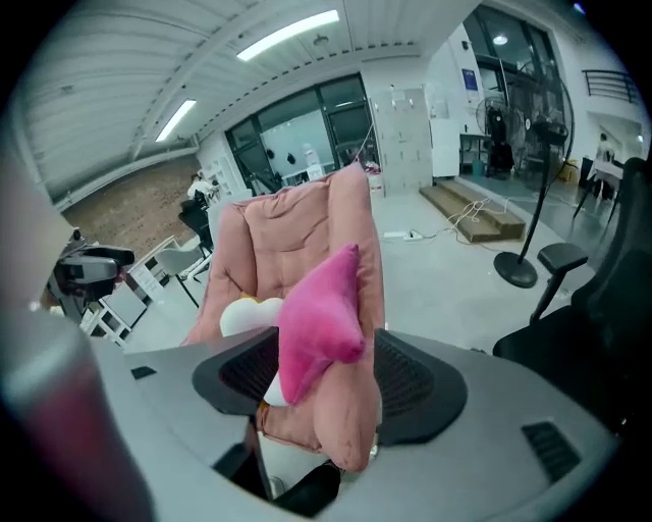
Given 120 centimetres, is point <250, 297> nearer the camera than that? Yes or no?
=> yes
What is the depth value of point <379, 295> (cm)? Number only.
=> 29.0
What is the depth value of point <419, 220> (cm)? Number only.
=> 159.5
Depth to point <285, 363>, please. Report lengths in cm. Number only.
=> 23.6
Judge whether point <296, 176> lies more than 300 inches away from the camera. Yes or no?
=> no
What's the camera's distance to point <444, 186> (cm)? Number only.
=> 188.8
